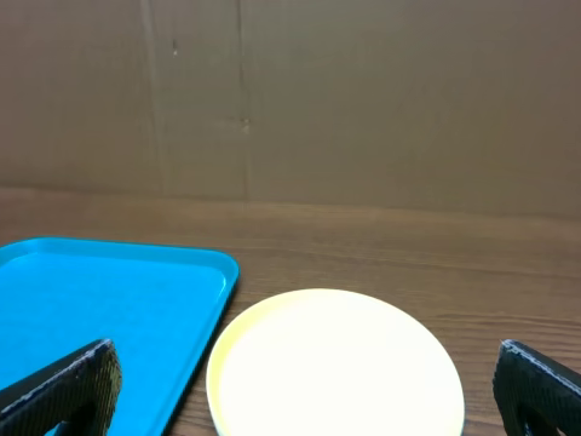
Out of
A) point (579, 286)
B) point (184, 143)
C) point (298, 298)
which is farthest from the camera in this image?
point (184, 143)

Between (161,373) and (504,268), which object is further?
(504,268)

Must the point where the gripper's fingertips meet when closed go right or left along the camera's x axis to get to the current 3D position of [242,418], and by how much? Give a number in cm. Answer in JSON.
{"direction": "left", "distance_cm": 3.6}

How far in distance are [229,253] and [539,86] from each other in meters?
0.476

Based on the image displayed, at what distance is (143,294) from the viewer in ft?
1.377

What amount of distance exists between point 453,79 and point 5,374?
0.597 metres

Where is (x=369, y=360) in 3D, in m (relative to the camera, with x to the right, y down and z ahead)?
(0.065, 0.116, 0.318)

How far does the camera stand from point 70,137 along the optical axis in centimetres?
66.7

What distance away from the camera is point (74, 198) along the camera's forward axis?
2.208 feet

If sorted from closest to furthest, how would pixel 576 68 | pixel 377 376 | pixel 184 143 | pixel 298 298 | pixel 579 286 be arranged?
pixel 377 376
pixel 298 298
pixel 579 286
pixel 576 68
pixel 184 143

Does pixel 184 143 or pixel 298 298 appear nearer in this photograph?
pixel 298 298

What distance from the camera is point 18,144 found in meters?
0.689

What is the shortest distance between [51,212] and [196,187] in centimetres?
22.2

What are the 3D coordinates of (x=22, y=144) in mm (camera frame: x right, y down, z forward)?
(-461, -126, 688)

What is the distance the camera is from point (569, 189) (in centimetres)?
57.1

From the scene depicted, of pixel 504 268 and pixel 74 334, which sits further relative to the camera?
pixel 504 268

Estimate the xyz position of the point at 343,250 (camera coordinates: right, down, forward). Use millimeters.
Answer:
(69, 42, 507)

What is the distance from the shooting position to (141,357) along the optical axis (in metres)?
0.338

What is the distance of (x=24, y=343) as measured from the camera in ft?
1.164

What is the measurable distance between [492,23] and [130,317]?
559mm

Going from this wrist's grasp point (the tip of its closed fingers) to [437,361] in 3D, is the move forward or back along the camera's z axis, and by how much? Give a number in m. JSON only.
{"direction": "forward", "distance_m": 0.202}

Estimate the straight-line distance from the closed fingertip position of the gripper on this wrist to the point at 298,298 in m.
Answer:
0.273

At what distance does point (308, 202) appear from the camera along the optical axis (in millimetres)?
645

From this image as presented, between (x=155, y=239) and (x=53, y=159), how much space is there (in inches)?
11.91

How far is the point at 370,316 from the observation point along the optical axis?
0.348m

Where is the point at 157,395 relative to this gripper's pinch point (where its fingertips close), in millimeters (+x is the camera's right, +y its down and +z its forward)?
(-105, 102, 209)

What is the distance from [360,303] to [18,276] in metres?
0.382
